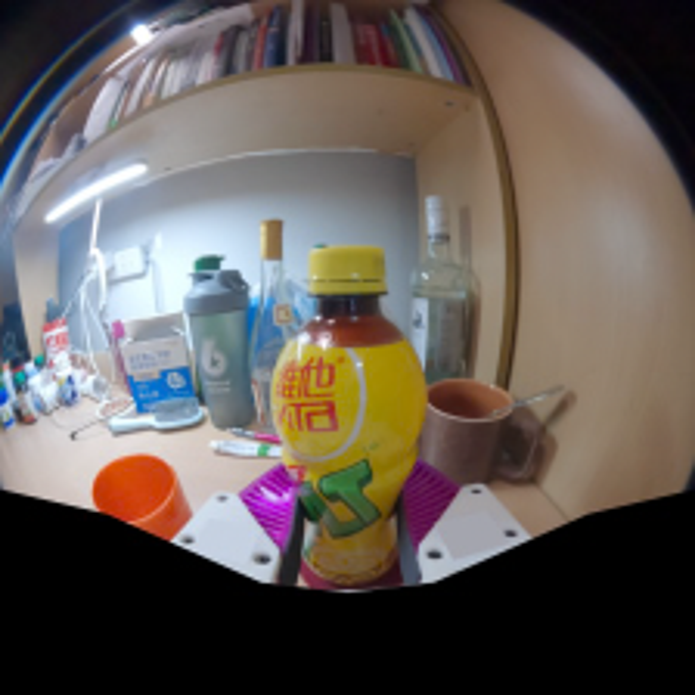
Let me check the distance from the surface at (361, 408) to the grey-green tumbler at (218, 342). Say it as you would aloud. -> twenty-nine centimetres
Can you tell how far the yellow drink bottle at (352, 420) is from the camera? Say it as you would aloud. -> eight centimetres
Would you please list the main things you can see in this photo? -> I can see a yellow drink bottle held in a gripper, an orange cup, a brown mug, a shaker bottle, glass bottles, a blue and white box, a brush, some pens and a shelf of books.
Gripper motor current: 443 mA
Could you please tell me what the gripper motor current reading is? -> It is 443 mA.
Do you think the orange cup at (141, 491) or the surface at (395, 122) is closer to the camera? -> the orange cup at (141, 491)
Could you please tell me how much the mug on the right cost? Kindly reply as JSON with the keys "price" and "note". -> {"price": null, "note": "I'm sorry, but the price of the mug can't be told from the photo."}
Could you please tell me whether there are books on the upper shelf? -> Yes, there is a row of books on the upper shelf.
